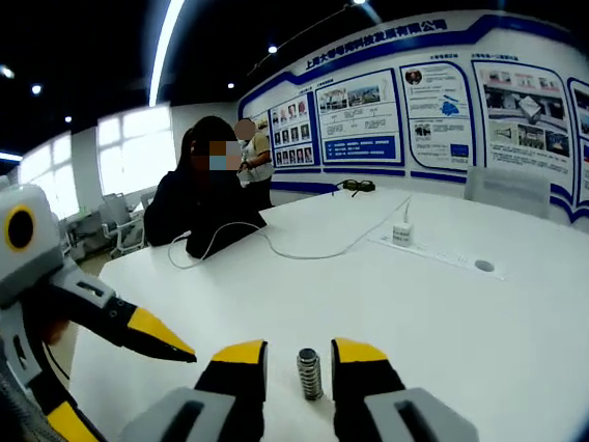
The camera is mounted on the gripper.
**From this vantage point, how far off is the spot at pixel (468, 264) (millimetres)?**
I'd say 276 millimetres.

**What's the distance to the spot at pixel (316, 307) from the camera position (millimetres)?**
The camera is 248 millimetres from the spot at pixel (316, 307).

**Guess how far the spot at pixel (293, 106) is from the lens. Give it in millimetres.**
About 3009 millimetres.

**Camera-to-spot at pixel (428, 318) range (millimetres)?**
I'd say 193 millimetres.

**How far from the camera would you say the spot at pixel (408, 111) is (millimetres)?**
1746 millimetres from the camera.

**Distance of the spot at pixel (197, 349) from camera < 400 millimetres? Reply YES or NO.**
YES

**From where this photo was taken, how far away is the spot at pixel (156, 364) (millimetres)?**
It's 161 millimetres away.

**What is the true 3D distance from the spot at pixel (468, 264) to the spot at pixel (197, 349) (millimetres)?**
415 millimetres

